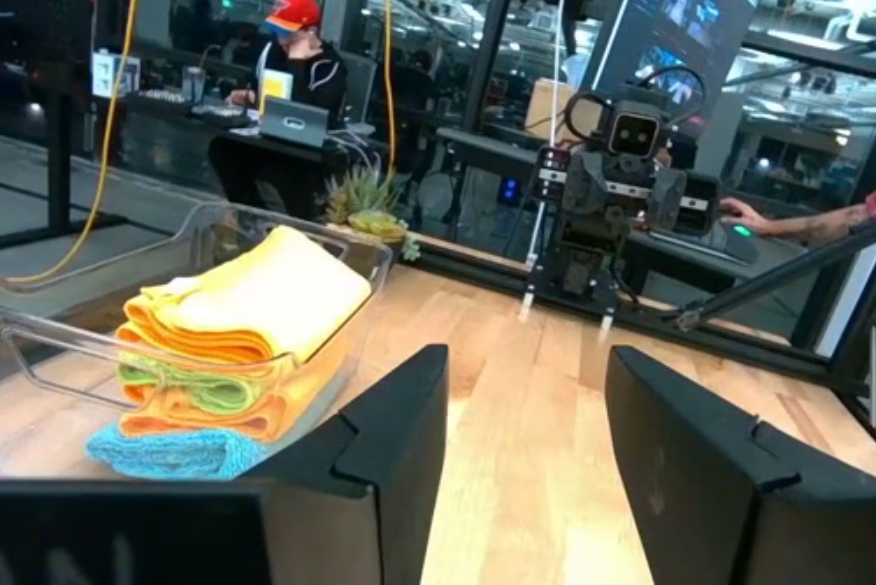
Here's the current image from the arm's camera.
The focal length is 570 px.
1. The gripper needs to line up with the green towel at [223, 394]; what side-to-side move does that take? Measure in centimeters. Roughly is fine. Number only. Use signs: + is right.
-16
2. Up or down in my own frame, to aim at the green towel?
down
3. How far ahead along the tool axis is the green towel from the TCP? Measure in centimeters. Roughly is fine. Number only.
19
